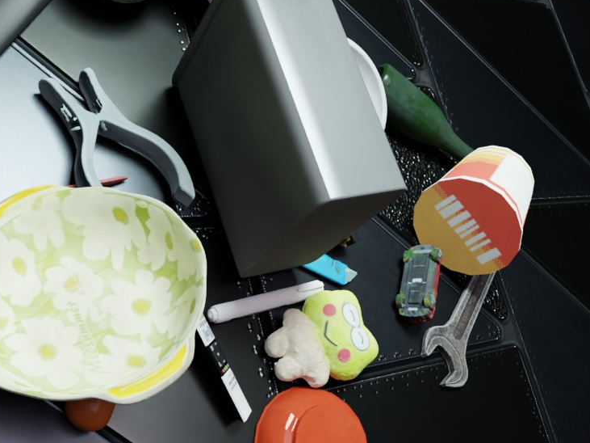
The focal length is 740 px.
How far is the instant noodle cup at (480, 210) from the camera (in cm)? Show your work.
Edge pixels: (478, 147), (478, 275)
Actual span ≈ 15.1 cm
Span in pixels = 275 − 147 = 128 px
Distance = focal length × actual span / span in pixels = 740 × 15.1 / 128 = 87.3 cm
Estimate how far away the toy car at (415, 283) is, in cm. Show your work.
Edge pixels: (423, 244), (412, 322)
Actual span ≈ 8.7 cm
Span in pixels = √((423 − 412)² + (322 − 244)²) = 79 px
Distance = focal length × actual span / span in pixels = 740 × 8.7 / 79 = 81.5 cm
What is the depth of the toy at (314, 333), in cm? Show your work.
Edge pixels: (275, 373), (369, 330)
Actual span ≈ 10.2 cm
Span in pixels = √((369 − 275)² + (373 − 330)²) = 103 px
Distance = focal length × actual span / span in pixels = 740 × 10.2 / 103 = 73.3 cm
